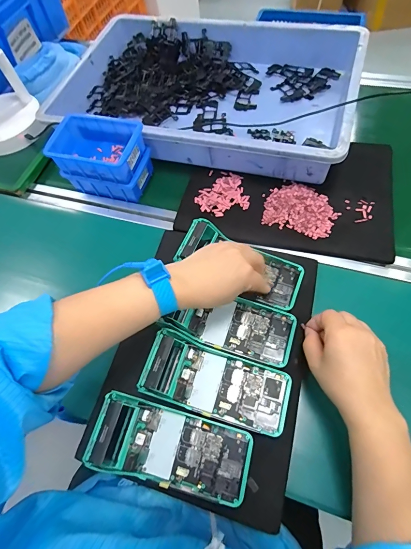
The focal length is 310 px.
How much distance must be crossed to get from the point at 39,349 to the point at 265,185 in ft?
1.40

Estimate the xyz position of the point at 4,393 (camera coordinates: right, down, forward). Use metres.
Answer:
(-0.156, 0.092, 0.241)

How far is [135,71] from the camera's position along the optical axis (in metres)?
0.68

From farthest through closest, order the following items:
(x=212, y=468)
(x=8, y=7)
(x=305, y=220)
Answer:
1. (x=8, y=7)
2. (x=305, y=220)
3. (x=212, y=468)

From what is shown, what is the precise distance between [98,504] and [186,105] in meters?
0.67

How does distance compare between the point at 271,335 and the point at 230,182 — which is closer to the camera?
the point at 271,335

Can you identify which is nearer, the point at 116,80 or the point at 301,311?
the point at 301,311

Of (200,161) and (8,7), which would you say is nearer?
(200,161)

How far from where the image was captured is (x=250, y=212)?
20.36 inches

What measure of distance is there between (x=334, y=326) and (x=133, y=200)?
1.286 feet

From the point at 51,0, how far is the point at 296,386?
0.97 m

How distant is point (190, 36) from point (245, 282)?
0.62m

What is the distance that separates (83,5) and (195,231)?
1.12 m

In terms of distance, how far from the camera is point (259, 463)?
351 mm

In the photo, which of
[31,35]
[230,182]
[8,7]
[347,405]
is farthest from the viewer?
[31,35]

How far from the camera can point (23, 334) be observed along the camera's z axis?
27.5 centimetres

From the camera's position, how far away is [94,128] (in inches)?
21.02

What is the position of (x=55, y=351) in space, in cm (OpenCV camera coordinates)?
(-14.1, 7.2, 29.1)

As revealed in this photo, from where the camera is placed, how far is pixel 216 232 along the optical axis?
443 millimetres

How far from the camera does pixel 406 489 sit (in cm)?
27.5

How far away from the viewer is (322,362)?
1.100 ft

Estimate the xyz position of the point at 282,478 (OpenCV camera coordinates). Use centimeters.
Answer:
(8.6, 22.7, 34.6)

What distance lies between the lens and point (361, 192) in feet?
1.66
